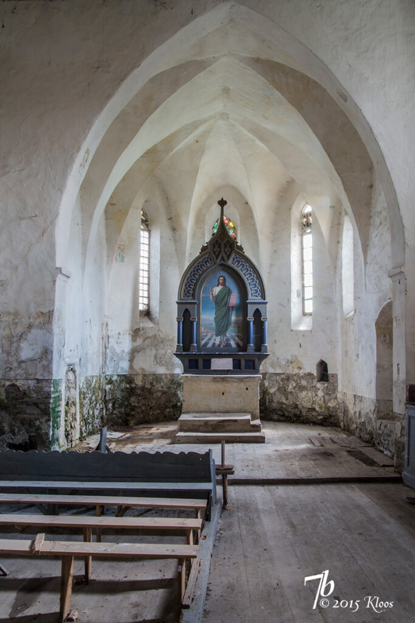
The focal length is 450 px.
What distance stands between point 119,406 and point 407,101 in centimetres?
850

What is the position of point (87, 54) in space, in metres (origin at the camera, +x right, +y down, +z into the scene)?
(-1.70, -3.65, 6.41)

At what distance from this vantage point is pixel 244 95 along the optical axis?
30.0 ft

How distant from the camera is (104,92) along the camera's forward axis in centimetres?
634

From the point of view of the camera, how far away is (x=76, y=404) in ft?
27.6

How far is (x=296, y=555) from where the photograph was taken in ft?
12.1

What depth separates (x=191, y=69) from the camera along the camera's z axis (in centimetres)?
806

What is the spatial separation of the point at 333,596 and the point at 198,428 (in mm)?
5656

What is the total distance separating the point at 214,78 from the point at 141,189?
11.0 ft

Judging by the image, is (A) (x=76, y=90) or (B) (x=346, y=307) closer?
(A) (x=76, y=90)

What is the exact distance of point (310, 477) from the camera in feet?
19.1

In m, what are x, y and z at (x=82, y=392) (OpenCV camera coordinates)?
(-2.48, 1.59, 8.92)

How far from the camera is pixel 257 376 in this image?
9.41 meters

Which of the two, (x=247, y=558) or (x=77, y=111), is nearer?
(x=247, y=558)

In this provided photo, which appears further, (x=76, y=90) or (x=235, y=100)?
(x=235, y=100)

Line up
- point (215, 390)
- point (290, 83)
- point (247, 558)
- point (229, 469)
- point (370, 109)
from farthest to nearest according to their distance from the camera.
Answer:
point (215, 390) → point (290, 83) → point (370, 109) → point (229, 469) → point (247, 558)

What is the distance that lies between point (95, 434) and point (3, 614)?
668cm

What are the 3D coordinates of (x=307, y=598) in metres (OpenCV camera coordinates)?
(0.67, 1.93, 3.03)

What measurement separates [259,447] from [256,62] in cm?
673

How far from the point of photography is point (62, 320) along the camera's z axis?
21.3ft

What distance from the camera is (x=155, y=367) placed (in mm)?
11656

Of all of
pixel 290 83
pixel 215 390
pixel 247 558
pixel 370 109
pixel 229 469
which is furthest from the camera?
pixel 215 390

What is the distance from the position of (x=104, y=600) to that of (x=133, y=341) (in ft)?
28.3
